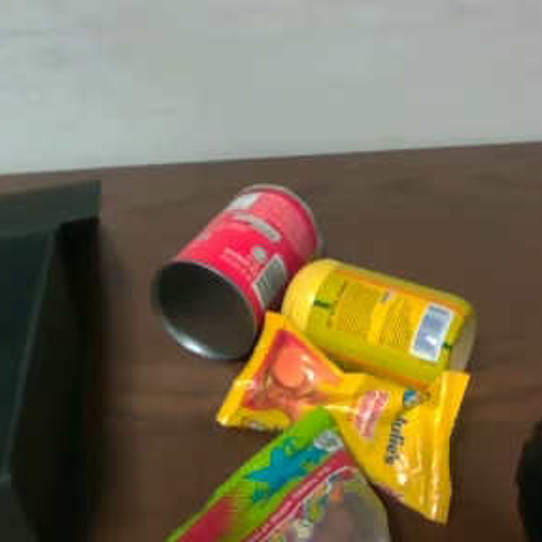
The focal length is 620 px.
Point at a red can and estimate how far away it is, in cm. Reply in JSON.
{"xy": [233, 267], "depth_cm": 33.9}
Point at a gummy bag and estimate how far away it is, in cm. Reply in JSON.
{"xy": [291, 522], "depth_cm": 23.3}
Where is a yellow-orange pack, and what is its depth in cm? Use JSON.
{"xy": [346, 408], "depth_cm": 27.9}
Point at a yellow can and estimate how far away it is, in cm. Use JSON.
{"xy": [386, 316], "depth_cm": 30.2}
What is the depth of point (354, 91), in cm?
57.9
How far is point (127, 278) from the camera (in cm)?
45.4
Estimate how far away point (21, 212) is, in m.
0.566
